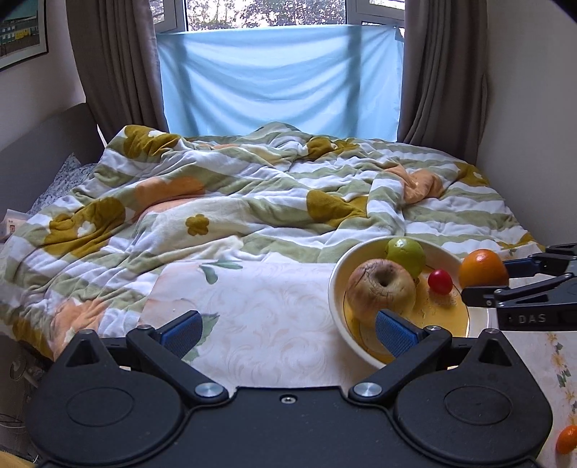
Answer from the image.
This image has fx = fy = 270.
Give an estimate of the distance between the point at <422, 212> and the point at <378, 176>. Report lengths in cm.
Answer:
17.7 cm.
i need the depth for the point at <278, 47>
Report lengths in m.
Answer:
1.056 m.
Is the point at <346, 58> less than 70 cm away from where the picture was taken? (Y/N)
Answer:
N.
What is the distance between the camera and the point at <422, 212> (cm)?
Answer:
74.5 cm.
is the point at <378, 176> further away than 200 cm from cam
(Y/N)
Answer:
N.
